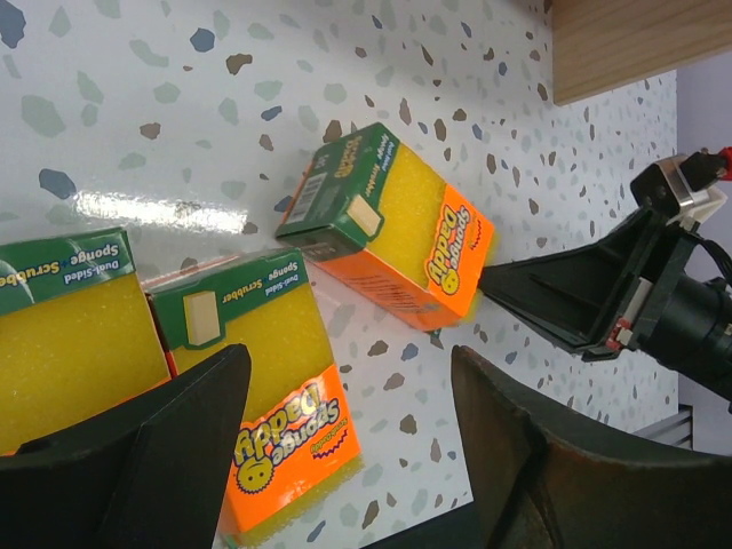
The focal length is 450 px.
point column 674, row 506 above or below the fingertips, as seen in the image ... below
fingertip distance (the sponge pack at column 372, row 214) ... 10.7 centimetres
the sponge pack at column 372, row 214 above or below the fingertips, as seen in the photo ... above
